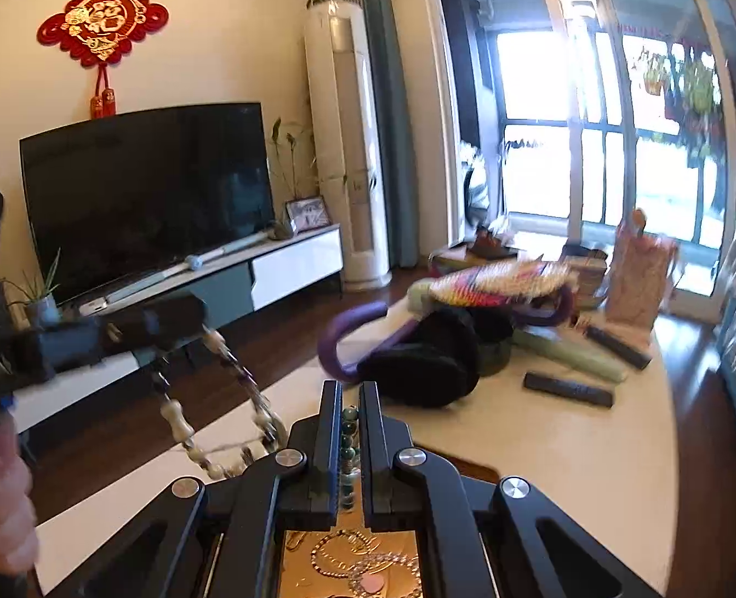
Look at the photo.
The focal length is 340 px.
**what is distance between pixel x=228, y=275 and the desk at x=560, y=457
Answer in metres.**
1.24 m.

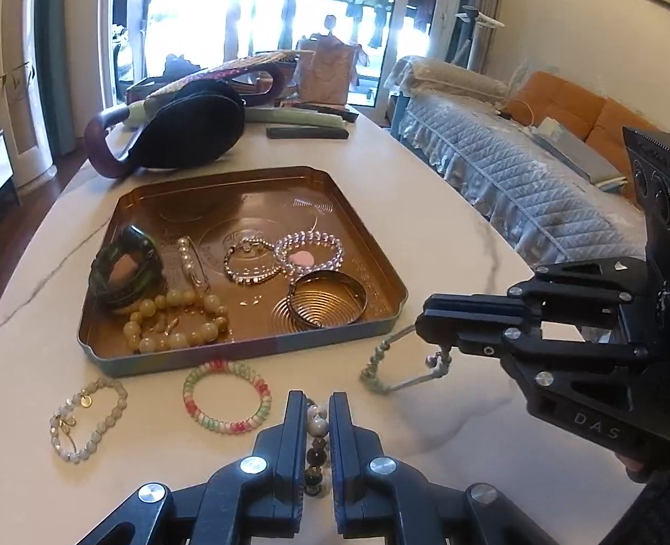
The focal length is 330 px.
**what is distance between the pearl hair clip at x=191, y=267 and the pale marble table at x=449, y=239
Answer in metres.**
0.27 m.

